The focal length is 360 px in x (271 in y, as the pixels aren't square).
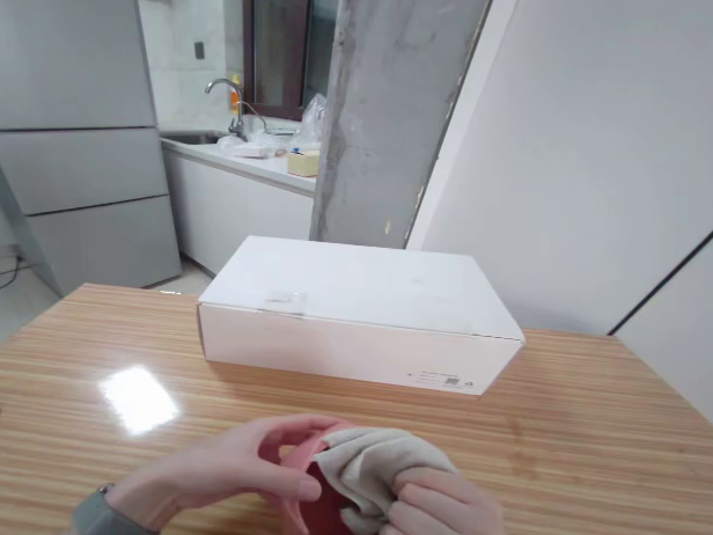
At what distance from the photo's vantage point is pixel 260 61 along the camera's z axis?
1.797 m

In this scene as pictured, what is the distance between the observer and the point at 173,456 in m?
0.234

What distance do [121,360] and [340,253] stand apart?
361 mm

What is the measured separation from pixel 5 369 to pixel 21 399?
0.066m

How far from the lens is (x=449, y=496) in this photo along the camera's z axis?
221 mm

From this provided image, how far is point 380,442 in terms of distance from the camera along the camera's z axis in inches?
9.73

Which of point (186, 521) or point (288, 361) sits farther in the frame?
point (288, 361)

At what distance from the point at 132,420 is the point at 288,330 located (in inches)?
8.16

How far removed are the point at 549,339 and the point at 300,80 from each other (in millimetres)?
1743

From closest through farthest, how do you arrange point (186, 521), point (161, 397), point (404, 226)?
point (186, 521)
point (161, 397)
point (404, 226)

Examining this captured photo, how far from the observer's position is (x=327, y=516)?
0.771 ft

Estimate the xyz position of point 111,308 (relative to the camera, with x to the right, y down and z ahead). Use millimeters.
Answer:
(-373, 83, 495)

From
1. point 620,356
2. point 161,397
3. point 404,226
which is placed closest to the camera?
point 161,397

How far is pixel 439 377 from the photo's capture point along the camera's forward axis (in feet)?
1.445

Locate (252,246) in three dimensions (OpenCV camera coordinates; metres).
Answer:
(-0.162, -0.044, 0.546)

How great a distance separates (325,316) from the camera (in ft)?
1.249

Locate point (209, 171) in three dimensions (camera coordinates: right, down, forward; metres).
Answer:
(-0.578, -0.500, 1.360)

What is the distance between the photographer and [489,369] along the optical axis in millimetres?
429

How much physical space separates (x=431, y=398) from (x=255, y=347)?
22.3cm

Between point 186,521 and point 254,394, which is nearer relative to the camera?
point 186,521

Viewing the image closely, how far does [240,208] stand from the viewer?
4.313 ft

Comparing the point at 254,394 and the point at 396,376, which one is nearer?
the point at 254,394

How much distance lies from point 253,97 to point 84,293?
1.878 metres
